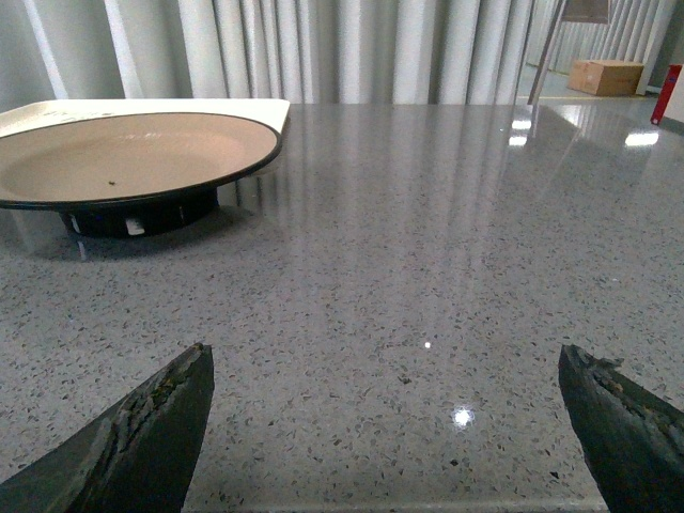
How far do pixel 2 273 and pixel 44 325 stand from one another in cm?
7.3

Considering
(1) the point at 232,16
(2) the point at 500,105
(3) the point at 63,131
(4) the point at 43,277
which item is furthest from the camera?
(2) the point at 500,105

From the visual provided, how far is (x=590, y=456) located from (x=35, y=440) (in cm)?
17.6

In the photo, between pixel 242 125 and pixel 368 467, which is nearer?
pixel 368 467

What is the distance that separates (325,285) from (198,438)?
15.3 centimetres

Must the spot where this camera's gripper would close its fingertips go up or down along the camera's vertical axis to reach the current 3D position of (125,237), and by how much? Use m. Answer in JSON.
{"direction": "up", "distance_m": 0.039}

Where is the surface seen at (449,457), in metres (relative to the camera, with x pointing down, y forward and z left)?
(0.068, 0.147, -0.037)

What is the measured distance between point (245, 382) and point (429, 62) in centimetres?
65.1

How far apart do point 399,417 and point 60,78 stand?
2.571 ft

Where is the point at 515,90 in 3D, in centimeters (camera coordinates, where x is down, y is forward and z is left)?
(-28.0, 69.0, -28.3)

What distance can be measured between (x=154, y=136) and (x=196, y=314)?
0.248 m

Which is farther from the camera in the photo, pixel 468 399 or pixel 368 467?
pixel 468 399

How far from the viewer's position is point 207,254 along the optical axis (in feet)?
0.887

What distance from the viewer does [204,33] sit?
644 millimetres

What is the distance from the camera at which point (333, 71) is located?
698mm

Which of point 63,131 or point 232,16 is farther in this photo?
point 232,16

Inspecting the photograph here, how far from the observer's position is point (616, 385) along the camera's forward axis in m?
0.083

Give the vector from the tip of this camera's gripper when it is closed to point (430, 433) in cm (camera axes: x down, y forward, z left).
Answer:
(4.1, 5.6, -2.4)

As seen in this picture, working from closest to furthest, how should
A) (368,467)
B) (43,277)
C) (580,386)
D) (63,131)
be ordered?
(580,386) → (368,467) → (43,277) → (63,131)

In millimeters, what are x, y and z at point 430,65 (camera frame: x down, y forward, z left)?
(-318, 687, -142)

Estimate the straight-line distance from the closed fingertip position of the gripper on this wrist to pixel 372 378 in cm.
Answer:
8.3

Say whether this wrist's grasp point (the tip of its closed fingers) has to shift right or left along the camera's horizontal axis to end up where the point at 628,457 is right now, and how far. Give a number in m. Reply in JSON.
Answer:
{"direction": "right", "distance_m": 0.046}

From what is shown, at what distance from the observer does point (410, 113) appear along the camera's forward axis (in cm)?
64.9

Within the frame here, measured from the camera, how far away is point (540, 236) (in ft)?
0.974

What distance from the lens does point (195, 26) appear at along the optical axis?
2.095 feet

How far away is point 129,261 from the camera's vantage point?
0.263m

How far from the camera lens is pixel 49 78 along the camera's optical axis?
0.680 meters
